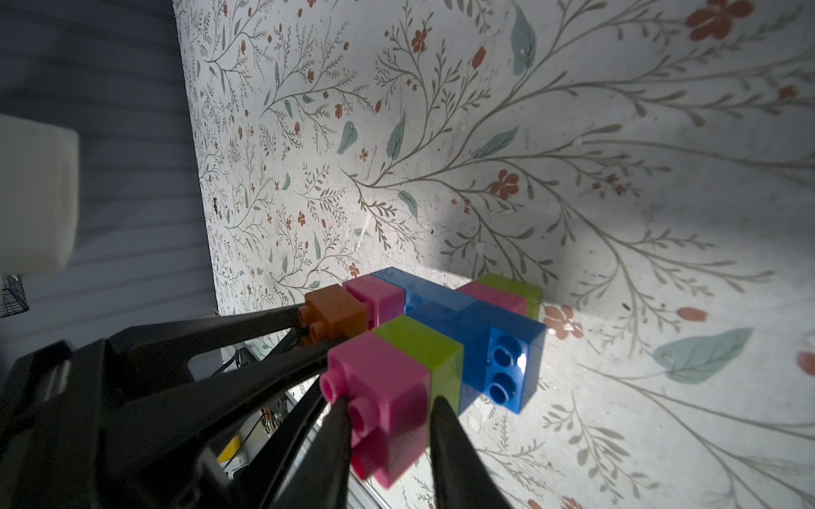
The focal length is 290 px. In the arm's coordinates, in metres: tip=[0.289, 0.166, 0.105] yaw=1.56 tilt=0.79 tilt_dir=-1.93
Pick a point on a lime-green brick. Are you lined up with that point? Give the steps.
Lime-green brick: pixel (437, 350)
Going straight down, the gripper lands at: (397, 411)
Gap right in the picture ≈ 0.004 m
Gap up in the picture ≈ 0.015 m
Picture right, in the arm's axes = (cos(yaw), sin(yaw)) = (cos(1.56), sin(1.56)) = (0.011, 1.000)
Picture up, in the arm's axes = (-sin(yaw), cos(yaw)) = (-1.000, 0.011)
Move = gap right · picture right + gap up · picture up = 0.004 · (0.011, 1.000) + 0.015 · (-1.000, 0.011) = (-0.015, 0.004) m
New position = tip + move = (0.289, 0.166) + (-0.015, 0.004) = (0.274, 0.170) m
Distance to move = √((-0.015)² + 0.004²) = 0.016 m
Lined up (within 0.02 m)? 0.016 < 0.02, so yes
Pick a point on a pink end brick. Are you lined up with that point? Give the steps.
Pink end brick: pixel (383, 380)
Going straight down, the gripper lands at: (397, 411)
Gap right in the picture ≈ 0.001 m
Gap up in the picture ≈ 0.015 m
Picture right, in the arm's axes = (cos(yaw), sin(yaw)) = (cos(1.56), sin(1.56)) = (0.011, 1.000)
Picture up, in the arm's axes = (-sin(yaw), cos(yaw)) = (-1.000, 0.011)
Move = gap right · picture right + gap up · picture up = 0.001 · (0.011, 1.000) + 0.015 · (-1.000, 0.011) = (-0.015, 0.001) m
New position = tip + move = (0.289, 0.166) + (-0.015, 0.001) = (0.274, 0.167) m
Distance to move = √((-0.015)² + 0.001²) = 0.015 m
Lined up (within 0.02 m)? 0.015 < 0.02, so yes
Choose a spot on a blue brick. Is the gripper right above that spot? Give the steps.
Blue brick: pixel (422, 292)
Going straight down, the gripper lands at: (397, 411)
Gap right in the picture ≈ -0.029 m (measured in the arm's xy plane; from this camera angle, the point appears right of the landing spot)
Gap up in the picture ≈ 0.019 m
Picture right, in the arm's axes = (cos(yaw), sin(yaw)) = (cos(1.56), sin(1.56)) = (0.011, 1.000)
Picture up, in the arm's axes = (-sin(yaw), cos(yaw)) = (-1.000, 0.011)
Move = gap right · picture right + gap up · picture up = -0.029 · (0.011, 1.000) + 0.019 · (-1.000, 0.011) = (-0.019, -0.029) m
New position = tip + move = (0.289, 0.166) + (-0.019, -0.029) = (0.270, 0.137) m
Distance to move = √((-0.019)² + (-0.029)²) = 0.035 m
Lined up (within 0.02 m)? 0.035 ≥ 0.02, so no
